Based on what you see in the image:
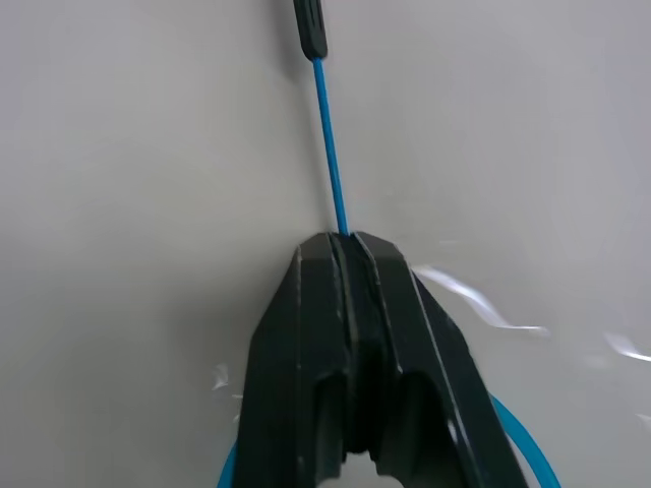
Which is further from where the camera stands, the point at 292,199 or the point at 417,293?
the point at 292,199

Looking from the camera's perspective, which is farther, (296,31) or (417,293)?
(296,31)

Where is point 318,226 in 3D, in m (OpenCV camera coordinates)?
(-0.002, -0.004, 0.101)

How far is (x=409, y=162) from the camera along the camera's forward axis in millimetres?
103

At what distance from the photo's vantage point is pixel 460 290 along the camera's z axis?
104 millimetres

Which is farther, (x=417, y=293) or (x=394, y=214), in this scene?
(x=394, y=214)

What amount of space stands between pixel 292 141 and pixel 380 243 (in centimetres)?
3.7

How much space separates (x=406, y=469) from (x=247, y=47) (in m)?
0.10

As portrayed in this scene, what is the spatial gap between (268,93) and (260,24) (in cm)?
1.8

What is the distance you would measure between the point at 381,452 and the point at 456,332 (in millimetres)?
23

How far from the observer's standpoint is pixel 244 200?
0.326ft

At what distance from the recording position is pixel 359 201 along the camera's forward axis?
10.1cm

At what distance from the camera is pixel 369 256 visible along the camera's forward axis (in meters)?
0.07

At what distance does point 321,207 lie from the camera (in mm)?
101

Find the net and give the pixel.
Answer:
(329, 142)

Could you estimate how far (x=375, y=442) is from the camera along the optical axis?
0.217 ft

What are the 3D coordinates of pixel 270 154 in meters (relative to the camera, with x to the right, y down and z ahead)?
(-0.014, -0.022, 0.100)

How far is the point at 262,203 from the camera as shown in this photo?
100 millimetres
